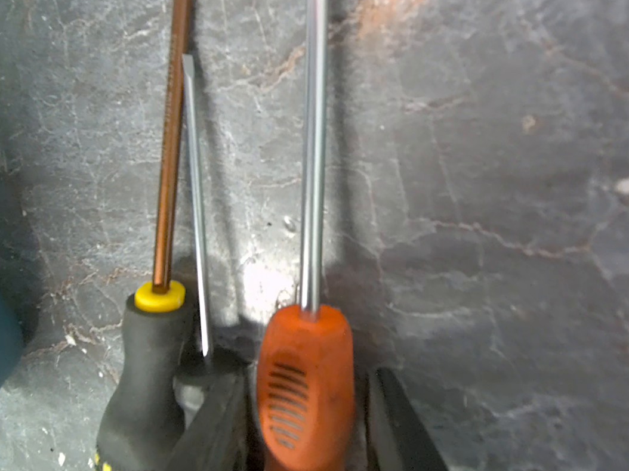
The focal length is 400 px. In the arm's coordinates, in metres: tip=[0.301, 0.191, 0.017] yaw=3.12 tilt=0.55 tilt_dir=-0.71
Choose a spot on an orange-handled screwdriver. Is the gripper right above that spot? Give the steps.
Orange-handled screwdriver: pixel (314, 141)
Where the gripper would land: (323, 409)
Error right in the picture ≈ -0.004 m
Error up in the picture ≈ 0.059 m
Picture right, in the arm's axes = (cos(yaw), sin(yaw)) = (cos(3.12), sin(3.12)) = (-1.000, 0.022)
Picture up, in the arm's axes = (-sin(yaw), cos(yaw)) = (-0.022, -1.000)
Move = error right × picture right + error up × picture up = -0.004 × (-1.000, 0.022) + 0.059 × (-0.022, -1.000) = (0.003, -0.059) m
New position = tip + move = (0.301, 0.191) + (0.003, -0.059) = (0.304, 0.132) m
Length of the move = √(0.003² + (-0.059)²) = 0.059 m
Lined up (within 0.02 m)? 0.059 ≥ 0.02, so no
